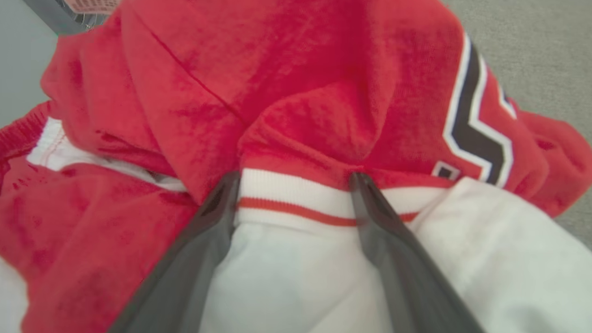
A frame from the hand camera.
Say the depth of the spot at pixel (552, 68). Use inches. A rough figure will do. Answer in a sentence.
From the viewpoint of this photo, the spot at pixel (552, 68) is 7in away.

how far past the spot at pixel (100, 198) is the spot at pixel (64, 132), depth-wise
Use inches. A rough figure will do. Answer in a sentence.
The spot at pixel (64, 132) sits deeper in the scene than the spot at pixel (100, 198), by 1in.

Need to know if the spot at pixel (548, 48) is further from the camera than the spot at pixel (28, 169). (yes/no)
Yes.

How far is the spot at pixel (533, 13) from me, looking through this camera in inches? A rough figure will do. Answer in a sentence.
From the lens, the spot at pixel (533, 13) is about 8in away.

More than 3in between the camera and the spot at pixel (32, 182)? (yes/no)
Yes.

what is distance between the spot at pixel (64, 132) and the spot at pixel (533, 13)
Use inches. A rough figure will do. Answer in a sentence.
The real-world distance between the spot at pixel (64, 132) and the spot at pixel (533, 13) is approximately 11in.

